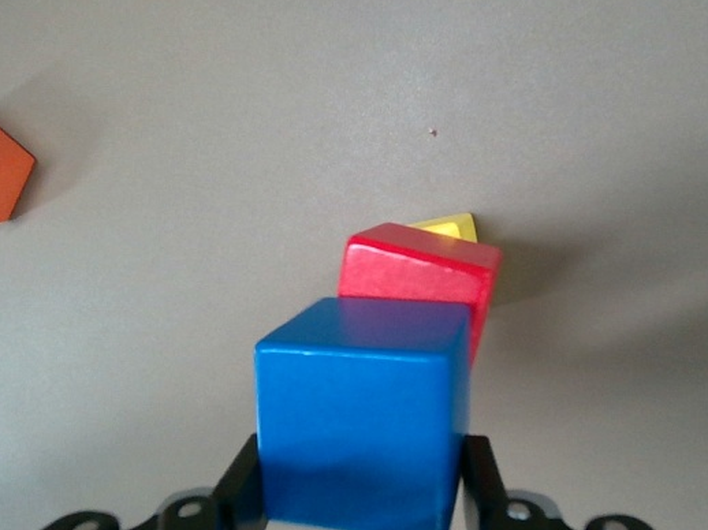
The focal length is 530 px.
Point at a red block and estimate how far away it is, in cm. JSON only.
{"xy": [418, 280], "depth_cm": 16.9}
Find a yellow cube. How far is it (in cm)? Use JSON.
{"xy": [450, 228], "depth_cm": 21.5}
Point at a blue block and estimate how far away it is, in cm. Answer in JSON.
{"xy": [361, 415], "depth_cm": 13.2}
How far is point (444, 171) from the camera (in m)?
0.259
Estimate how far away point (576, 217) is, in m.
0.248
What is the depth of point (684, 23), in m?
0.222
